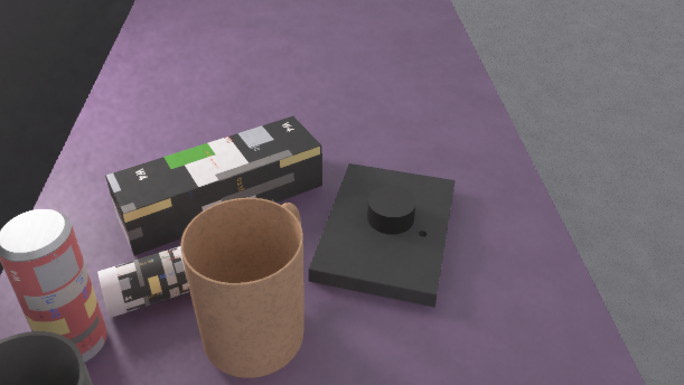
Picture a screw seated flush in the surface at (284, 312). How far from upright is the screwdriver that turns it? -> Roughly 89°
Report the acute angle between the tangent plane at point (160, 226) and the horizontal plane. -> Roughly 90°
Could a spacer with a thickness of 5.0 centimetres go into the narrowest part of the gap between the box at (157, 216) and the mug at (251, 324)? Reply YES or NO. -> YES
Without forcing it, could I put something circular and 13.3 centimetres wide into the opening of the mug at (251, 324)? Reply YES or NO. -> NO
